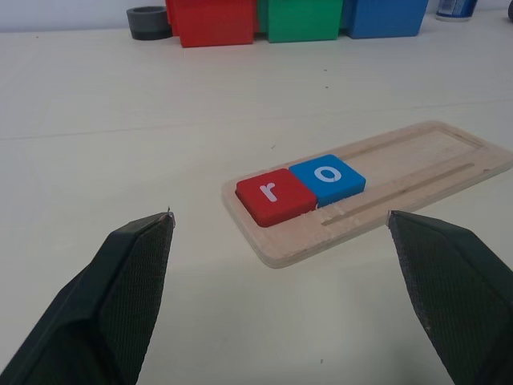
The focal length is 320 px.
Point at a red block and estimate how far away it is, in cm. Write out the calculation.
Position in the image: (275, 196)
Edge pixels: (245, 207), (304, 186)
Apparent size = √((304 − 245)² + (207 − 186)²) = 63 px
True size ≈ 3.3 cm
Depth = focal length × true size / apparent size = 320 × 3.3 / 63 = 16.8 cm
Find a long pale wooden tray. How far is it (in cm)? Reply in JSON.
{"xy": [415, 164], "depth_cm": 18.9}
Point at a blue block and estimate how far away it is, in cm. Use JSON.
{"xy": [326, 176], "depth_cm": 17.1}
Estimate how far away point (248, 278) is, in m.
0.13
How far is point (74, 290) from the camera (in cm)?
6.2
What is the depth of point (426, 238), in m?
0.08
